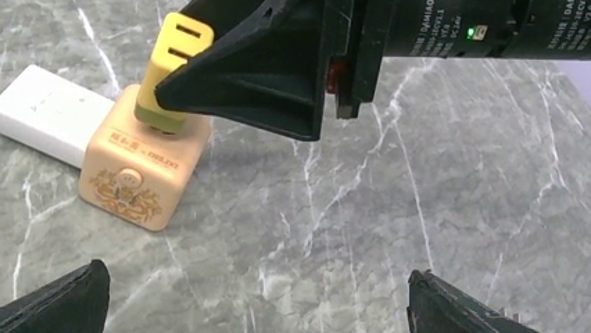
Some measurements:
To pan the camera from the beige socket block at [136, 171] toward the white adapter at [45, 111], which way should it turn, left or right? left
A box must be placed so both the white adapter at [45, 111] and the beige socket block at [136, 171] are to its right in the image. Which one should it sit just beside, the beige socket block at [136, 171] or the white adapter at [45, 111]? the white adapter
